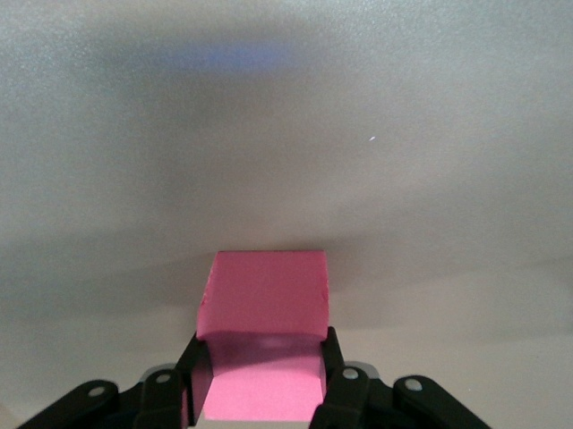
(1) Give me the depth of the deep pink block near (264,294). Report lengths in cm.
Solution: 15.7
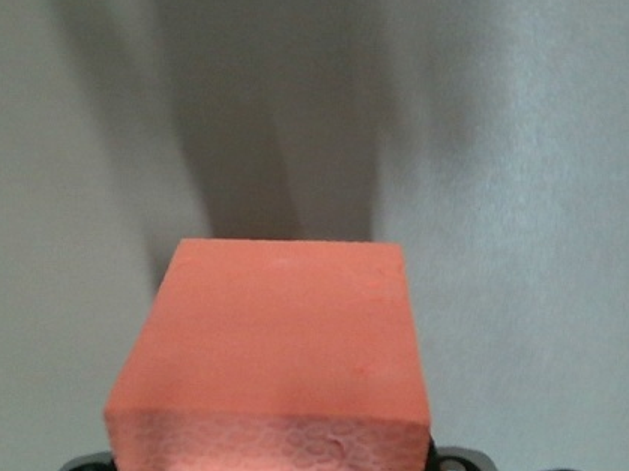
(2) Give me the depth of the orange block near (269,395). Report lengths in cm.
Solution: 10.5
